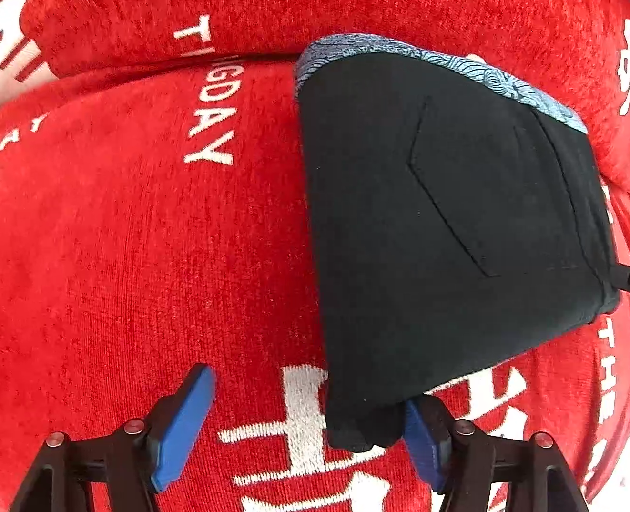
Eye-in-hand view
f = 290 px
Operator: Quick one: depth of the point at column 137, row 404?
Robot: 114 mm
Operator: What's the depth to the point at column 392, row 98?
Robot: 119 mm
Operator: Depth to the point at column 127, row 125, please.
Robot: 185 mm
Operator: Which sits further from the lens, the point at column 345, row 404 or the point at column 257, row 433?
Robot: the point at column 257, row 433
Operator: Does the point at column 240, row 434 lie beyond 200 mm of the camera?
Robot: nope
